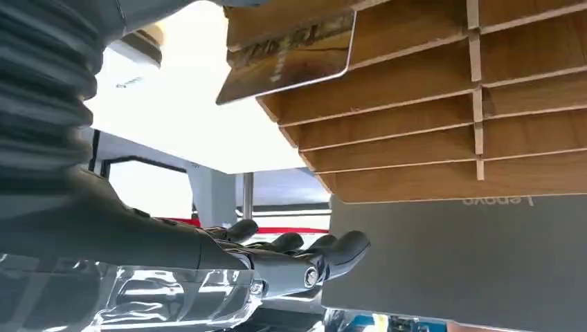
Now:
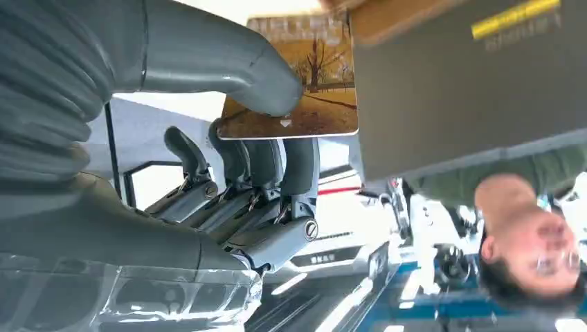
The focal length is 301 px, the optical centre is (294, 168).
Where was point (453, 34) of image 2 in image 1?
hidden
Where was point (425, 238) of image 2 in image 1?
hidden
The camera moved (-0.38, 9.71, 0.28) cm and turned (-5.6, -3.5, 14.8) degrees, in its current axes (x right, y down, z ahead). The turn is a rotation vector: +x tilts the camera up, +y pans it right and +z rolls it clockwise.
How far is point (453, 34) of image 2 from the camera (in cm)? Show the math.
Same point in image 1: hidden, so can't triangulate
Depth by eye ≈ 31.6 cm
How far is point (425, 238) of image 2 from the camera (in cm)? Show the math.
Same point in image 1: hidden, so can't triangulate
Depth by eye ≈ 208.5 cm
